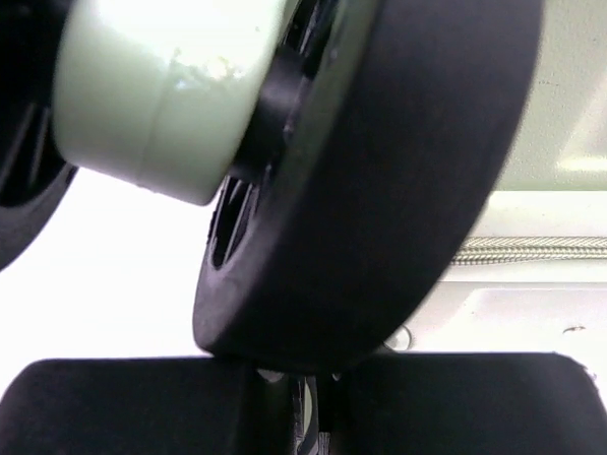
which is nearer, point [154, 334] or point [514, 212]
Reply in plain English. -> That would be point [514, 212].
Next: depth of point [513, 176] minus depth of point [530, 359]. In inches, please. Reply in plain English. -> The gap is 2.6 inches.
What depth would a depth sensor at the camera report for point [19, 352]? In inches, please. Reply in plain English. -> About 9.2 inches.
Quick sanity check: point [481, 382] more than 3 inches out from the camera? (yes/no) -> no
